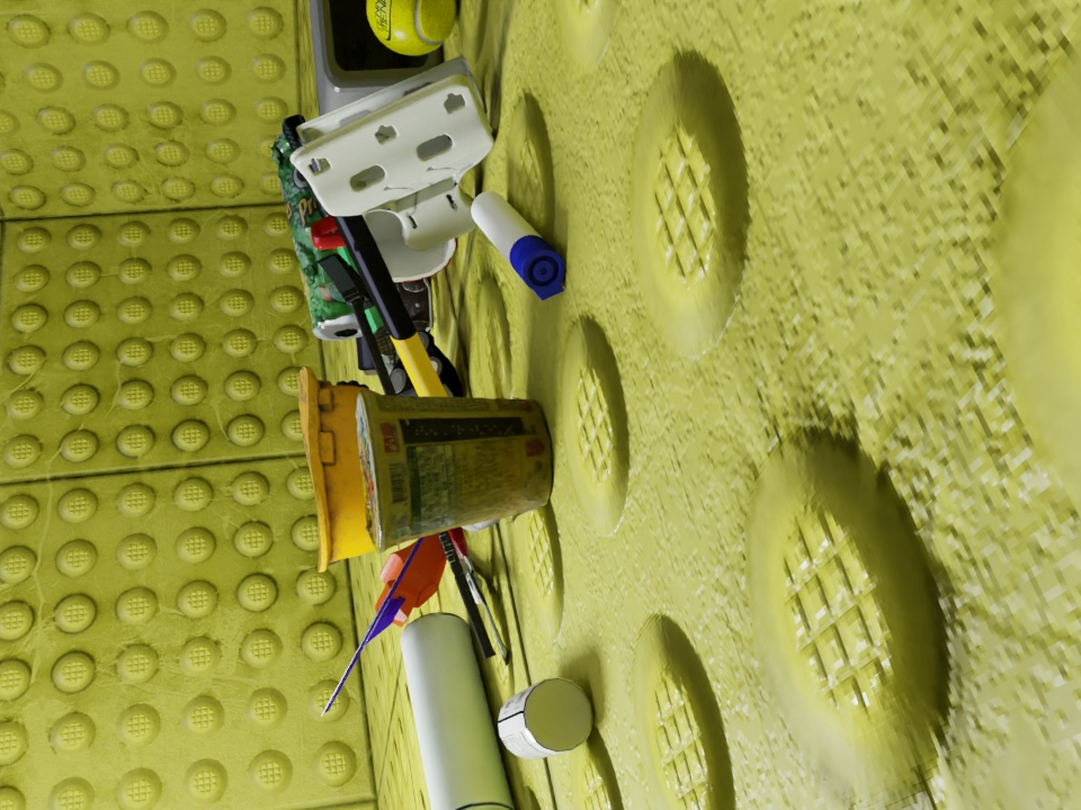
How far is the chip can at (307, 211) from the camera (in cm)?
107.0
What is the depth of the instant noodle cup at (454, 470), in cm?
63.2
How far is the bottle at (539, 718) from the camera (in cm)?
61.7
